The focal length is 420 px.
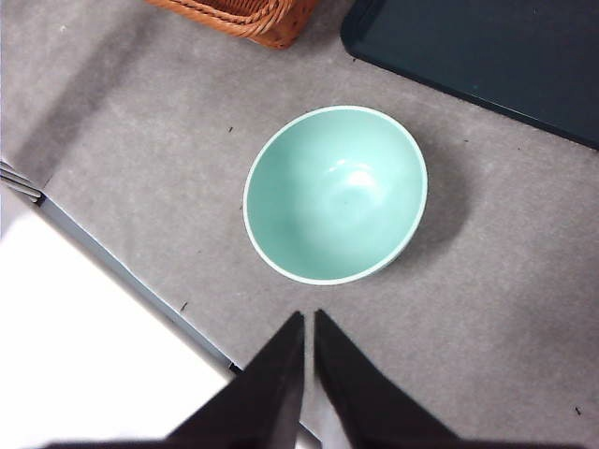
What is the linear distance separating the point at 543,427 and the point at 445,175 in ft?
0.545

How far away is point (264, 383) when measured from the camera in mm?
82

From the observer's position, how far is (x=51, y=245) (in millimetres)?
406

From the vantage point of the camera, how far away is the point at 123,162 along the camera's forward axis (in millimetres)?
408

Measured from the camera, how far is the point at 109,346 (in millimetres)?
351

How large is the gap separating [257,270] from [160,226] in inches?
4.14

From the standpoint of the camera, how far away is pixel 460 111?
0.311 metres

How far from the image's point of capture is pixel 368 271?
0.253 m

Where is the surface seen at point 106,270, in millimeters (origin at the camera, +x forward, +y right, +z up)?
(376, -178, -42)

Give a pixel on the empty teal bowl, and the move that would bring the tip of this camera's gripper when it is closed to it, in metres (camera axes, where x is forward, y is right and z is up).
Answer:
(335, 194), offset (0.197, 0.021, 0.052)

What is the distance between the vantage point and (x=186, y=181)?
37.6cm

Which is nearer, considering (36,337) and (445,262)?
(445,262)

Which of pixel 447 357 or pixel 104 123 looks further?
pixel 104 123

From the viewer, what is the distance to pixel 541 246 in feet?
0.878

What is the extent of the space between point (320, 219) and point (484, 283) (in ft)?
0.397

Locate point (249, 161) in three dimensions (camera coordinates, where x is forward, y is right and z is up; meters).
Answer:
(0.361, -0.049, 0.053)

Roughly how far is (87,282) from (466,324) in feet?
1.039

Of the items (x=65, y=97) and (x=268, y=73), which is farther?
(x=65, y=97)
